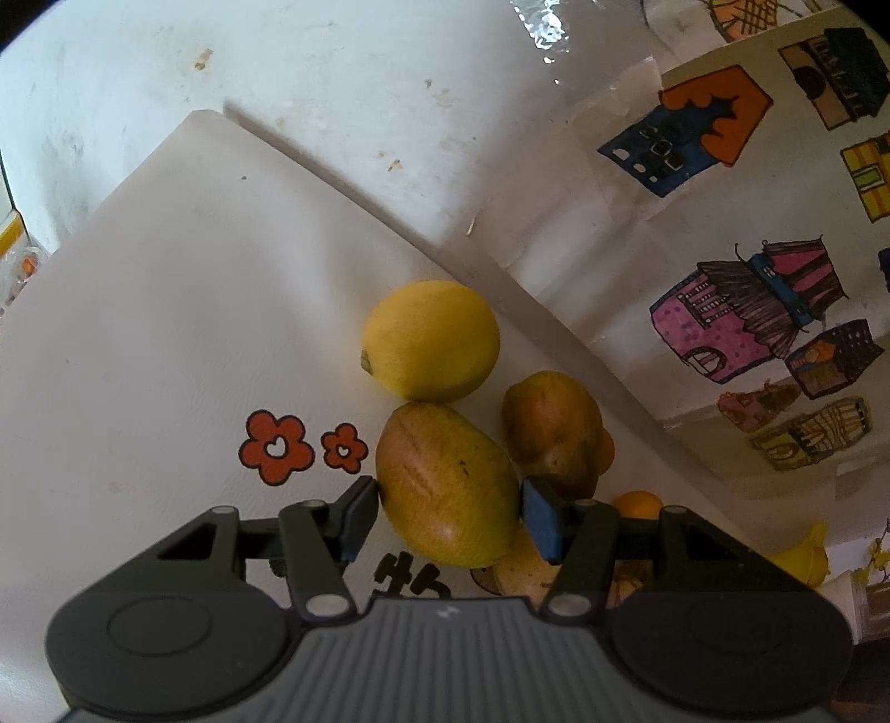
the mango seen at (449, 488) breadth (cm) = 6.1
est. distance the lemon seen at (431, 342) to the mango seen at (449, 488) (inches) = 2.3
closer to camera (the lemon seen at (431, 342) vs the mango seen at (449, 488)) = mango
